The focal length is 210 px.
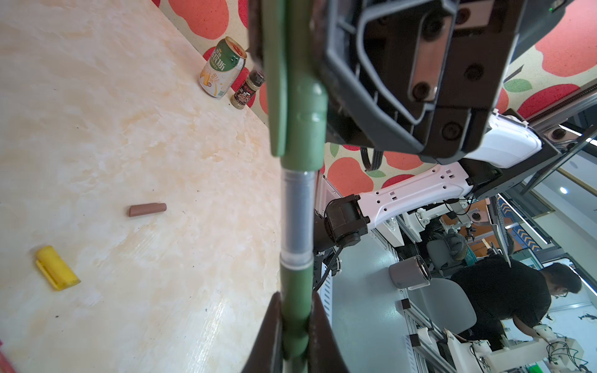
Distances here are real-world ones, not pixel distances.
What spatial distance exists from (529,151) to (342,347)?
1.454ft

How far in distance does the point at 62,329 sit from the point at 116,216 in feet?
0.35

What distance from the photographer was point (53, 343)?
0.570 feet

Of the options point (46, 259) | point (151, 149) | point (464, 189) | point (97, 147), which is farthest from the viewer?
point (464, 189)

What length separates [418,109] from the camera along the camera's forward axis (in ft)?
0.28

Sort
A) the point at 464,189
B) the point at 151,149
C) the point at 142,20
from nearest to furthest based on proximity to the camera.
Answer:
the point at 151,149 < the point at 464,189 < the point at 142,20

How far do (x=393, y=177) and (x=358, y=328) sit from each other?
461 millimetres

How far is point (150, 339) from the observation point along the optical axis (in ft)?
0.71

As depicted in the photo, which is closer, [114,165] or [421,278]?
[114,165]

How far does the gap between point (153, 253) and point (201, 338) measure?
0.11 metres

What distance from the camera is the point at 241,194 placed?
1.364 feet

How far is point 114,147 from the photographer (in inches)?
11.15

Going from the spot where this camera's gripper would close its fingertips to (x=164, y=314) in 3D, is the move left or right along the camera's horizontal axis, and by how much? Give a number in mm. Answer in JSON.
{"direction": "left", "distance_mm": 145}

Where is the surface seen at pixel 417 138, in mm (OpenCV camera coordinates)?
(55, -18, 93)

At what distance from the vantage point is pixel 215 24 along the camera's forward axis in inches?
22.55

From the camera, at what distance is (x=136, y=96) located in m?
0.35

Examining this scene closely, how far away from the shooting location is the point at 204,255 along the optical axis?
0.991 feet

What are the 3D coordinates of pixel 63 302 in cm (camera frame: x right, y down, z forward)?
(-20.7, 10.1, 18.8)

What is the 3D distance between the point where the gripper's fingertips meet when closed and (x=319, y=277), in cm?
39.0

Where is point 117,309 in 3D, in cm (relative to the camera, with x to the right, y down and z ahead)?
(-17.8, 12.0, 21.1)

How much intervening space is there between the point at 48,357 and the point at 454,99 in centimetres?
32.6

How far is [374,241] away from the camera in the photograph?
81.0 centimetres

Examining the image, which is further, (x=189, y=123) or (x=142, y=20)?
(x=142, y=20)

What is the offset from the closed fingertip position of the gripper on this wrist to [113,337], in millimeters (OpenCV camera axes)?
(-172, 88, 105)

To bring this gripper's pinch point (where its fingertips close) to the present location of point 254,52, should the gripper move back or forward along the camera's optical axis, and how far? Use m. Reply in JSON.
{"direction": "back", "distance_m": 0.043}

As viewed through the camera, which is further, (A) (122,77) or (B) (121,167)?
(A) (122,77)

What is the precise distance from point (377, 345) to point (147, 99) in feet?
2.26
